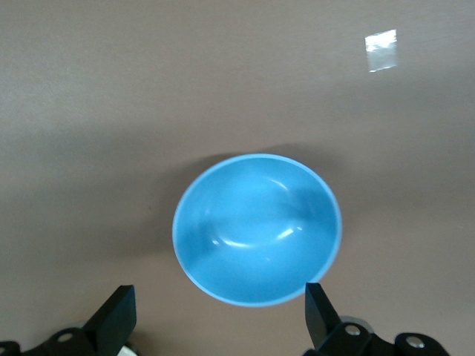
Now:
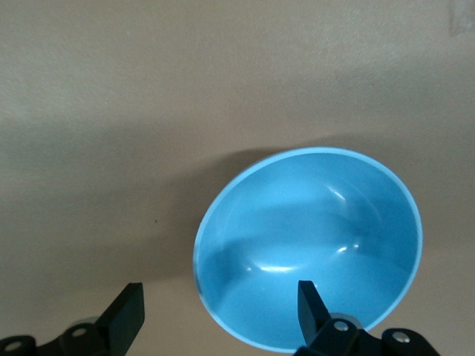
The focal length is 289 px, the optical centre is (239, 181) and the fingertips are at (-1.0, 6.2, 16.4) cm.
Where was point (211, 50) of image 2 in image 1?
[190, 81]
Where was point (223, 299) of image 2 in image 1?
[196, 264]
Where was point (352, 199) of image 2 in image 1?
[296, 192]
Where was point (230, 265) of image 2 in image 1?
[202, 240]
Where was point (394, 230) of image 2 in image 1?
[325, 214]
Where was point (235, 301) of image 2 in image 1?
[205, 266]
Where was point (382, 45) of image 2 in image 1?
[319, 77]
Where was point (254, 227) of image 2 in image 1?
[222, 211]
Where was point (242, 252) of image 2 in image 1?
[212, 230]
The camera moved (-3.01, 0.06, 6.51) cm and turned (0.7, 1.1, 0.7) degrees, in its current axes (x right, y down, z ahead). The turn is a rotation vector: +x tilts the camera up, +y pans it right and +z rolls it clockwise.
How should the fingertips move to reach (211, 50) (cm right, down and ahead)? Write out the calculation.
Same point in image 1: (190, 81)
Lens distortion: small
Without the rotation = (190, 81) rotated by (-0.7, -1.1, -0.7) degrees = (183, 85)
Shift in y = 85 - 50 = 35 px
Pixels from centre = 85 - 181 = -96 px
Depth = (focal length * move down - pixels from centre * move ahead) / shift = (289 * 0.06 - (-96) * 6.51) / 35 = (17.34 - (-624.96)) / 35 = 642.3 / 35 = 18.4 cm
Right of the camera = (x - centre x) * depth / focal length = (211 - 239) * 18.4 / 289 = -1.8 cm
Down from the camera = (y - centre y) * depth / focal length = (50 - 181) * 18.4 / 289 = -8.3 cm
From the fingertips = (right, down, depth) - fingertips = (-1.8, -8.3, 18.4) - (-1.0, 6.2, 16.4) = (-0.8, -14.5, 2.0) cm
Would the fingertips close on that exact spot? no
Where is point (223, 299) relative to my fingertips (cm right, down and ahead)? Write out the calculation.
Same point in image 1: (196, 264)
Lens distortion: small
Without the rotation = (196, 264) rotated by (-0.7, -1.1, -0.7) degrees = (191, 269)
Shift in x = 191 - 223 = -32 px
Pixels from centre = 191 - 239 = -48 px
Depth = (focal length * move right - pixels from centre * move ahead) / shift = (289 * (-3.01) - (-48) * 6.51) / (-32) = (-869.89 - (-312.48)) / (-32) = -557.41 / (-32) = 17.4 cm
Right of the camera = (x - centre x) * depth / focal length = (223 - 239) * 17.4 / 289 = -1.0 cm
Down from the camera = (y - centre y) * depth / focal length = (299 - 181) * 17.4 / 289 = 7.1 cm
From the fingertips = (right, down, depth) - fingertips = (-1.0, 7.1, 17.4) - (-1.0, 6.2, 16.4) = (0.0, 0.9, 1.0) cm
Would the fingertips close on that exact spot? maybe
